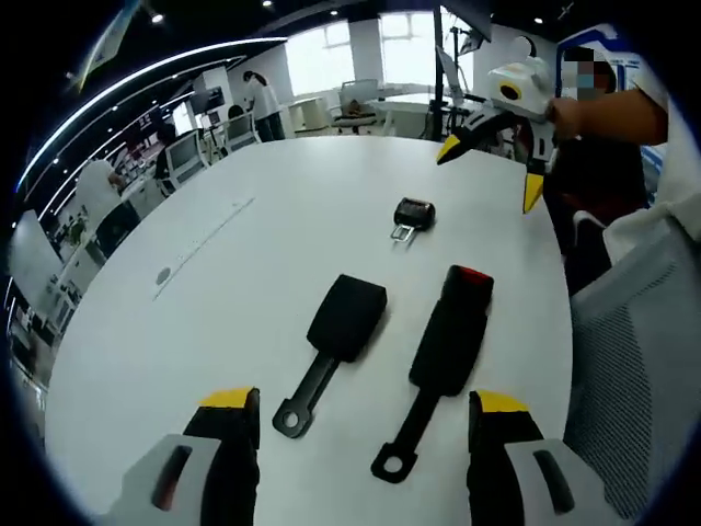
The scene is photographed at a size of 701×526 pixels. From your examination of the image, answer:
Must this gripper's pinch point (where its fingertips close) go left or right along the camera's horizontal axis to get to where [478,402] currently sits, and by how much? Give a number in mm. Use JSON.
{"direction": "right", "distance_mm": 50}

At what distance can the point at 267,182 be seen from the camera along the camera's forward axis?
454 mm

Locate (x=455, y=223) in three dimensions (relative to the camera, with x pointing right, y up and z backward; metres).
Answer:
(0.134, 0.080, -0.304)

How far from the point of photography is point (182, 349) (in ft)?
0.66

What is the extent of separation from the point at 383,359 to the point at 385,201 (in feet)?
0.82

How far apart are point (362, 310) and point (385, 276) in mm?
63

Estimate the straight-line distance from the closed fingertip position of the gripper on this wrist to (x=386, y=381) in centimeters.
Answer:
7.1

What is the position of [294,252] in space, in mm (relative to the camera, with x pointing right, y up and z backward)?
(-86, 35, -290)

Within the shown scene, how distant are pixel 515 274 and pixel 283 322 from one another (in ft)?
0.89

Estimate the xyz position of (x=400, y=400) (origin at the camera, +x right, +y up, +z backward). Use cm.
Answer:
(3.2, -9.8, -16.8)

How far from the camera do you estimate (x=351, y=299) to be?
20.7cm

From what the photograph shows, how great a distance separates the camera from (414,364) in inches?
6.80

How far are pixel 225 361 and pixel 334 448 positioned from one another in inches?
5.33

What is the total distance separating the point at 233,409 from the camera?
2.81 inches

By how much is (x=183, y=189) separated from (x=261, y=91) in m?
2.63

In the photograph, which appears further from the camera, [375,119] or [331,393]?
[375,119]

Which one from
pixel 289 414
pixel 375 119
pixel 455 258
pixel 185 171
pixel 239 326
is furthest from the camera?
pixel 375 119

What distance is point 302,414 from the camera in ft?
0.53

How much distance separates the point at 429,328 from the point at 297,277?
6.19 inches

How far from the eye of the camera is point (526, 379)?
0.523 feet

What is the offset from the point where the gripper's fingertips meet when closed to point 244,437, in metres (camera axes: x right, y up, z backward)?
(-0.044, 0.003, 0.056)

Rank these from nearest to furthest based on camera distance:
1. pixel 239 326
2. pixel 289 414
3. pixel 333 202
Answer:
pixel 289 414 < pixel 239 326 < pixel 333 202

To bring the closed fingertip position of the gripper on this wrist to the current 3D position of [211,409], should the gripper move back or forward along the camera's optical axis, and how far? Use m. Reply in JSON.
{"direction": "back", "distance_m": 0.047}

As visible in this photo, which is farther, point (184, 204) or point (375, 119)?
point (375, 119)

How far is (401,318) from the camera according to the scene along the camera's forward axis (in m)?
0.22

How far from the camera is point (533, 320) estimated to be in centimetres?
19.6

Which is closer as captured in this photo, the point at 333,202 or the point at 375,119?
the point at 333,202
